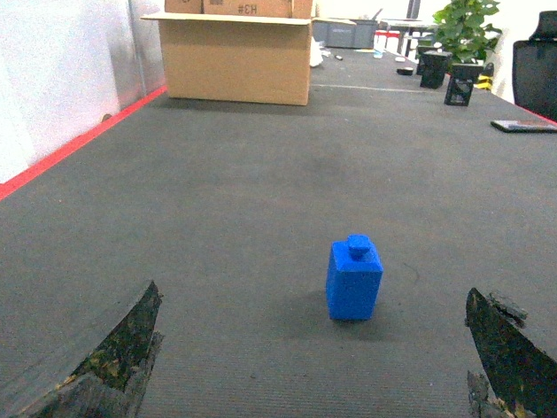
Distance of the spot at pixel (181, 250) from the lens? 18.7 inches
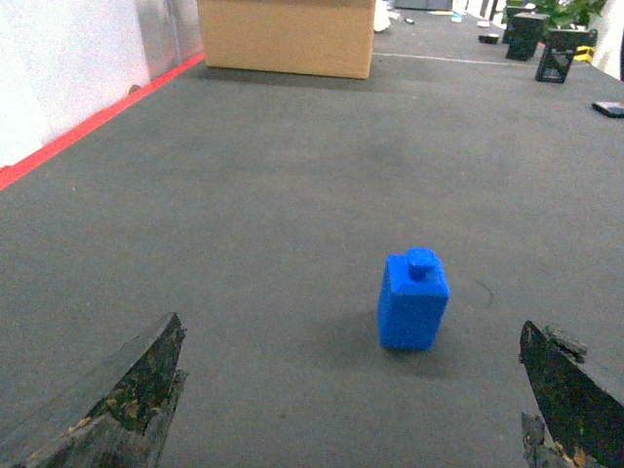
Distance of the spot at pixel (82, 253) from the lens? 17.0 inches
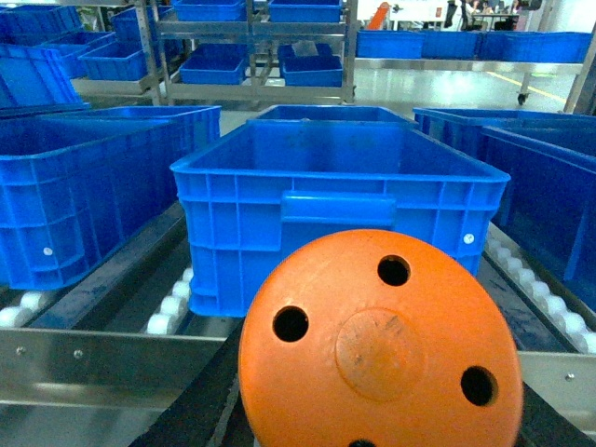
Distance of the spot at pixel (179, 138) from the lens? 33.3 inches
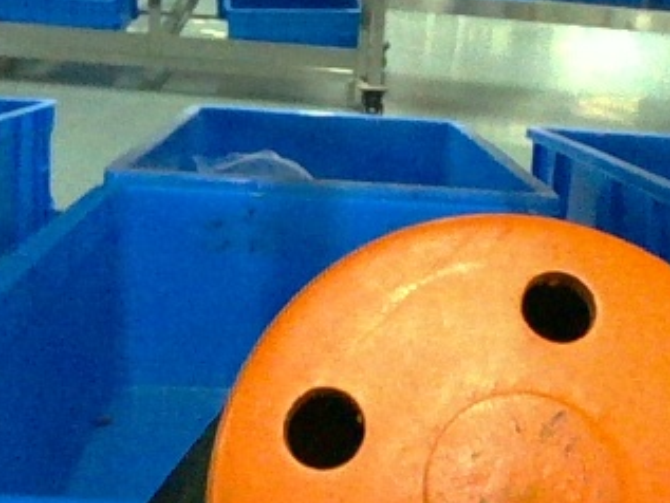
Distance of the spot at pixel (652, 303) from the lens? 2.7 inches
